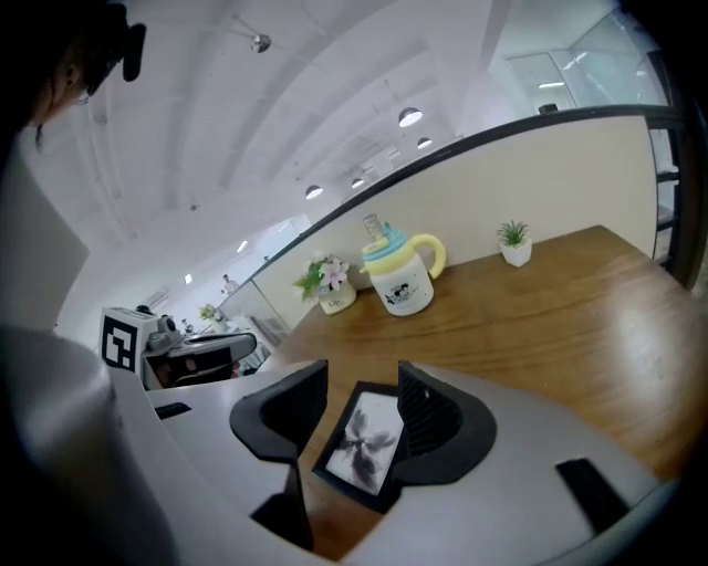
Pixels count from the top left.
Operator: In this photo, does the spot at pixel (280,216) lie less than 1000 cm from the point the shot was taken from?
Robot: yes
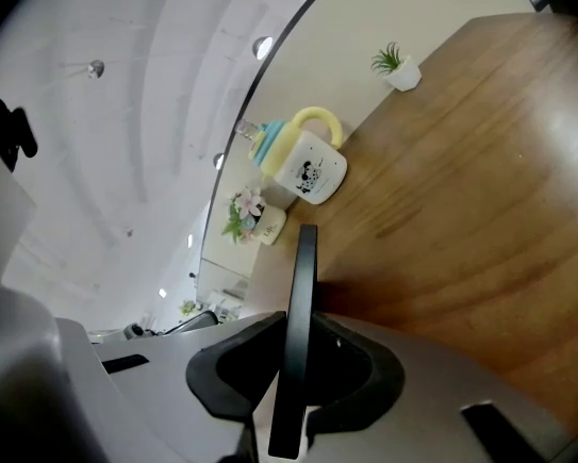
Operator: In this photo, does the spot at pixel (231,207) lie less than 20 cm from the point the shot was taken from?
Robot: no
